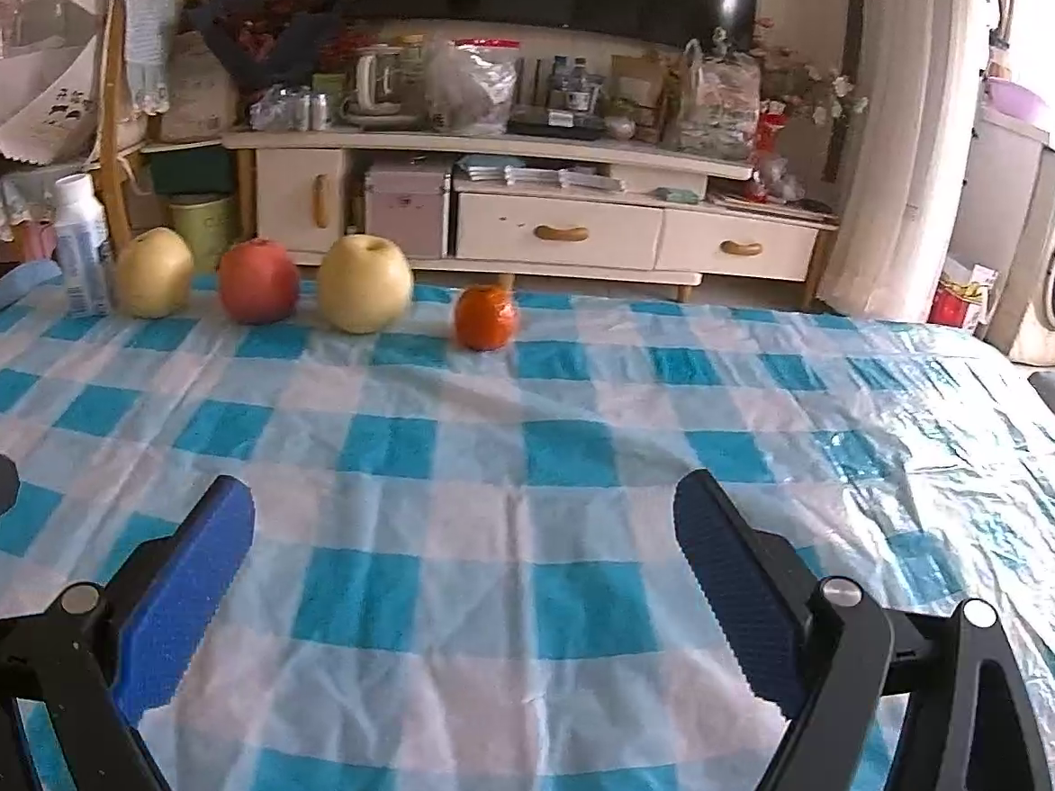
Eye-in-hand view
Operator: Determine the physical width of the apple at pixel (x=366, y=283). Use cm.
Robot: ~7.8 centimetres.
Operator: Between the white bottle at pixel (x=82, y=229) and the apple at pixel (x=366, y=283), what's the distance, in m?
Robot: ~0.280 metres.
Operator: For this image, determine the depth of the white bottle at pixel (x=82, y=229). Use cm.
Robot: ~41.1 centimetres.
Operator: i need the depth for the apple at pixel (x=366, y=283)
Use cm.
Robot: ~42.3 centimetres.
